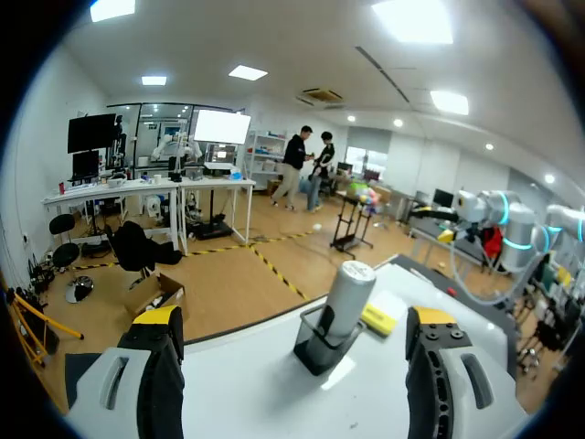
Q: Guess how far point [412, 129] is from the lens.
A. 3.68 meters B. 1.89 meters C. 0.97 meters
A: A
Q: Tell me which of point [261, 207] and point [354, 132] sits nearer to the lens.
A. point [261, 207] B. point [354, 132]
A: A
Q: So how far is point [354, 132] from point [372, 146]?
A. 0.80 meters B. 0.45 meters C. 1.41 meters
A: A
Q: Which of point [393, 178] and point [324, 387] is at the front, depth-wise?
A. point [324, 387] B. point [393, 178]
A: A
Q: Guess how far point [356, 219] is from the lens.
A. 1.77 meters B. 3.67 meters
A: B
Q: Can you estimate how far point [324, 387] is from point [412, 129]?
A. 8.73 meters B. 5.14 meters C. 14.81 meters
A: B
Q: Work out how far point [372, 146] is from the camera's viewpoint.
A. 8.04 meters B. 4.89 meters C. 13.24 meters D. 21.78 meters
A: B
